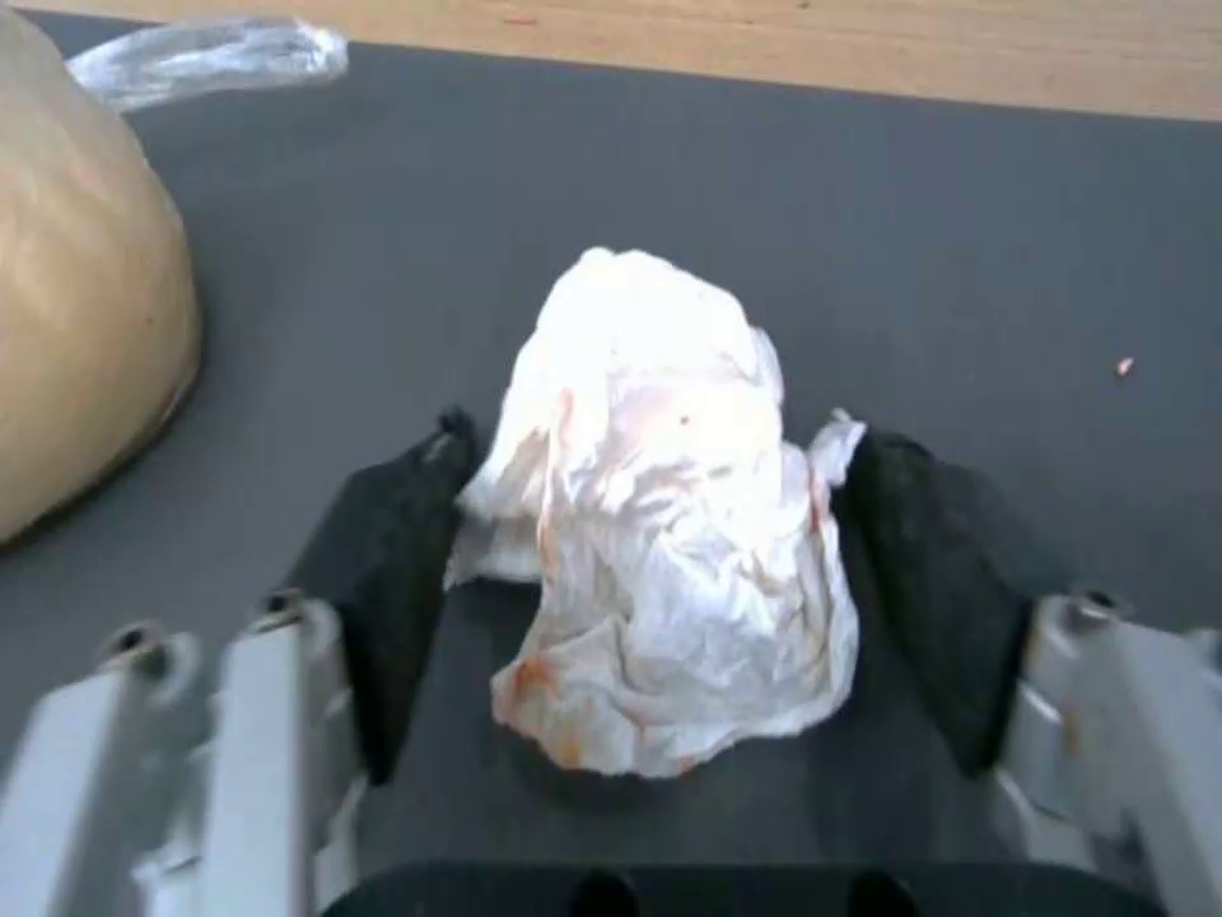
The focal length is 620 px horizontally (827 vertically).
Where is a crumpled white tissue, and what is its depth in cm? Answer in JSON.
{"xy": [667, 536], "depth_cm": 8.7}
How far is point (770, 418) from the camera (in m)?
0.091
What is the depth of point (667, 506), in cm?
8.8
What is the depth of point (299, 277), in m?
0.140
